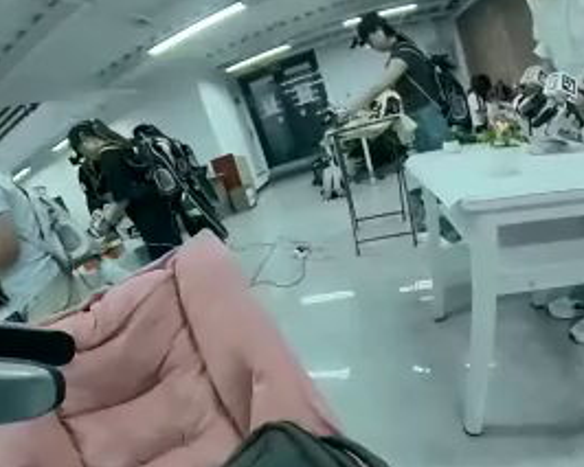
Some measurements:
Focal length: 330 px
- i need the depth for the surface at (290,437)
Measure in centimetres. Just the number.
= 38.8
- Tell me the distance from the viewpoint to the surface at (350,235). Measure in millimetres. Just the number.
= 3109
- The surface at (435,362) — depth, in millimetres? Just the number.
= 1319
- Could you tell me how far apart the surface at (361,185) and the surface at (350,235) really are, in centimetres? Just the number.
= 204.3
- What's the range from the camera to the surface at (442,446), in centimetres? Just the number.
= 92.3
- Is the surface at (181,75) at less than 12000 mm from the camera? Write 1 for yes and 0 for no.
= 1
